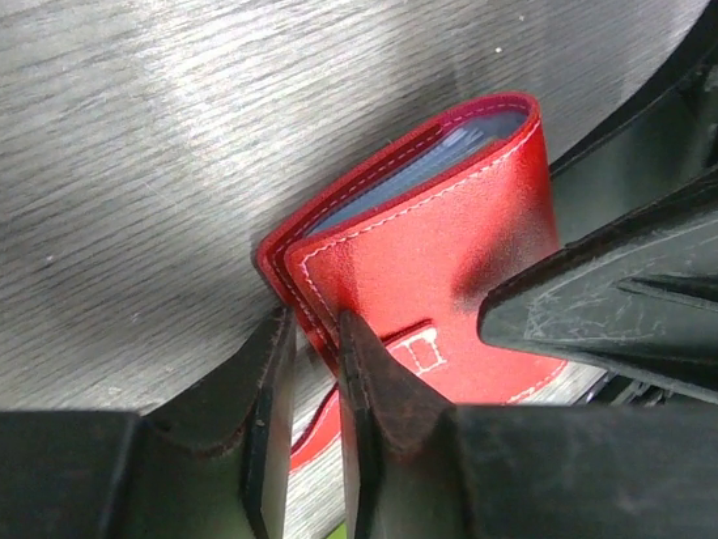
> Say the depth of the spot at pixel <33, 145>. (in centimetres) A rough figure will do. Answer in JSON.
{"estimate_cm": 9}
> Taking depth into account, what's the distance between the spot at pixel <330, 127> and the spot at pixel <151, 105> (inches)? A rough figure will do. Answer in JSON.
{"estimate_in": 2}
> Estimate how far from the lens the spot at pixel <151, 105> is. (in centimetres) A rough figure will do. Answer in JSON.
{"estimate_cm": 10}
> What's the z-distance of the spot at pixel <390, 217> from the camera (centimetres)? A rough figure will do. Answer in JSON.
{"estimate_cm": 13}
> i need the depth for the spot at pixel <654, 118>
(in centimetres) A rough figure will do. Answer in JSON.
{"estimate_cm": 16}
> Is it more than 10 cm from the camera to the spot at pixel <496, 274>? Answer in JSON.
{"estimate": true}
